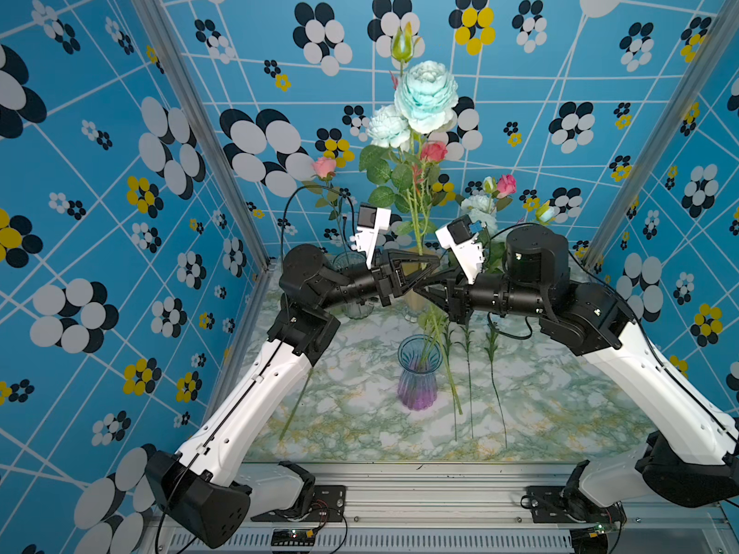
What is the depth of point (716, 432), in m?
0.389
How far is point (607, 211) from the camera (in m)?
1.097
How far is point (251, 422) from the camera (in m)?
0.428
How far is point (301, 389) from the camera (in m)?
0.927
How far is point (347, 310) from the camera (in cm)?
105.3
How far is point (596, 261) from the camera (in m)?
1.226
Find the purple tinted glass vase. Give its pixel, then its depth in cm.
(418, 389), 91.0 cm
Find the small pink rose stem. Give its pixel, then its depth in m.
(506, 184), 0.788 m
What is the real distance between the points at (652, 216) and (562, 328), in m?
0.786
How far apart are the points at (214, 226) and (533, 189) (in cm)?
95.5
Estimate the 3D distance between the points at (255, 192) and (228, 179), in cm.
8.1
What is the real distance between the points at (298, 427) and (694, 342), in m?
0.991
